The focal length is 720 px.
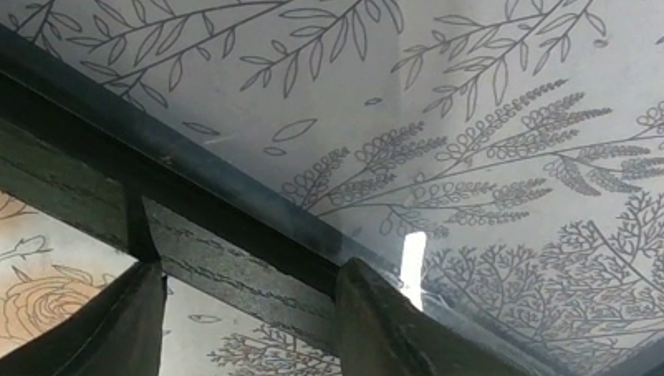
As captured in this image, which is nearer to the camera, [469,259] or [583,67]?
[583,67]

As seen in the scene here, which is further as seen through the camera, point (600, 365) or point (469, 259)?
point (600, 365)

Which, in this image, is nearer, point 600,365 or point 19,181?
point 19,181

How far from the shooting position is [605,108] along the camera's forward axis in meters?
0.151

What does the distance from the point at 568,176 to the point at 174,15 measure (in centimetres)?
9.2

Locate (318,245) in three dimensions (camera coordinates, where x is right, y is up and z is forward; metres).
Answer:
(-0.004, -0.013, 0.163)

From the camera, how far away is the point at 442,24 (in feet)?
0.432

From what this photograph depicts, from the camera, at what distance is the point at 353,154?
0.148 metres

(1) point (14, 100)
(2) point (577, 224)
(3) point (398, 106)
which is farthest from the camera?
(2) point (577, 224)

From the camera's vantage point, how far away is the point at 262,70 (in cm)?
13.1

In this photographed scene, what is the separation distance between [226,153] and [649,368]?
0.148 m

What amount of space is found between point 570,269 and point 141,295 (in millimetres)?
111

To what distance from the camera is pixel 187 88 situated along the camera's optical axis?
0.131 m

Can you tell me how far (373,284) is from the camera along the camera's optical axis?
12.6 cm

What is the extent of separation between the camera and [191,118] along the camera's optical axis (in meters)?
0.135

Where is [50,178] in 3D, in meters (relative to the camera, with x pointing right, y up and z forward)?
(-0.054, 0.002, 0.131)

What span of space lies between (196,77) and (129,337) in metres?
0.050

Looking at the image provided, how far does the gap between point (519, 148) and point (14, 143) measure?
0.330 feet

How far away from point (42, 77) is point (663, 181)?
13.4 cm

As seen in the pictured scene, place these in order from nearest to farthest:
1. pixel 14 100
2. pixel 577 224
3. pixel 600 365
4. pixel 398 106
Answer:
pixel 14 100 → pixel 398 106 → pixel 577 224 → pixel 600 365

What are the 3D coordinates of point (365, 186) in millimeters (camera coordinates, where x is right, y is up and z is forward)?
(6, 0, 154)

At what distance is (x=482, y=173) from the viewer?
6.20 inches

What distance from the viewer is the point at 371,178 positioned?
153mm
